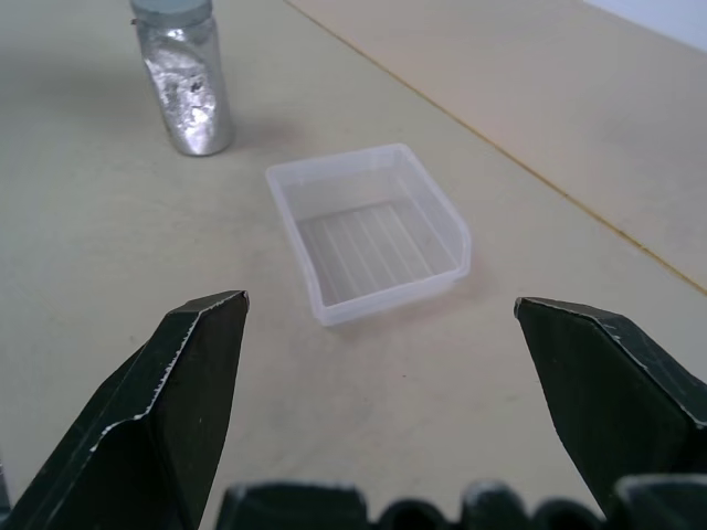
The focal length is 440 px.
- Estimate the distance from the camera to the jar at x=190, y=88. Report lengths in cm. Answer in JSON.
- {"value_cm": 30.3}
- Estimate the camera's range to the surface at x=363, y=424. Report lengths in cm. Answer in JSON.
- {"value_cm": 22.0}
- Depth reading at the surface at x=152, y=145? Report lengths in cm. Answer in JSON.
- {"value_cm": 35.4}
- Guess how far the surface at x=454, y=229 is from the lens. Report lengths in cm. Answer in JSON.
- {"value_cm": 27.5}
- Calculate the distance from the jar at x=190, y=88 to the surface at x=124, y=369. Report lengths in cm. Answer in JSON.
- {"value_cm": 28.6}
